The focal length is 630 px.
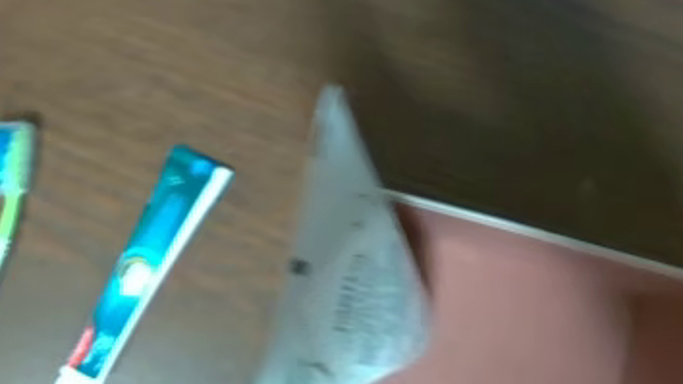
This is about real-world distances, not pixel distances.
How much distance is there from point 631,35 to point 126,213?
300mm

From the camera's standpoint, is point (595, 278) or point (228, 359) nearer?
point (228, 359)

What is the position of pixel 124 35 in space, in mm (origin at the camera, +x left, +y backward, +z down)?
(116, -330, -83)

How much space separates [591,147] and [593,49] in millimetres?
56

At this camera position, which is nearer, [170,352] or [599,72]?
[170,352]

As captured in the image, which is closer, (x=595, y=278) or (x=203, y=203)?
(x=203, y=203)

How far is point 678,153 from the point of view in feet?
1.220

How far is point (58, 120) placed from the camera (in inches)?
12.53

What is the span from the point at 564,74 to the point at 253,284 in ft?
0.687

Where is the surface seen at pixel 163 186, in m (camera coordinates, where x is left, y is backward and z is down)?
(0.092, -0.315, -0.003)

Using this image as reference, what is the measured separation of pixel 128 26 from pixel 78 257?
0.411 ft

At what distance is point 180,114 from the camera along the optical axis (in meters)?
0.329

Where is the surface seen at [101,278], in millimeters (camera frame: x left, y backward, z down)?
(124, -311, 45)

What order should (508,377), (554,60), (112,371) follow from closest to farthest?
1. (112,371)
2. (508,377)
3. (554,60)

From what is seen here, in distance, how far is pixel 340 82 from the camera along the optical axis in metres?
0.345

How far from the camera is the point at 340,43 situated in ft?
1.143

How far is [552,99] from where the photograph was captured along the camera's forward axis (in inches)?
14.34

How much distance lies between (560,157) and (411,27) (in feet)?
0.358

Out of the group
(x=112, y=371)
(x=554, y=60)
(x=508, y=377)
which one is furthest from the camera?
(x=554, y=60)

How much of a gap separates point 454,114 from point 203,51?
0.140 m

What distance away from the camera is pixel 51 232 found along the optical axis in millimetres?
310

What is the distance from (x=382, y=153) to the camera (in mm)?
344

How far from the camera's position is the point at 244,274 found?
0.323 m
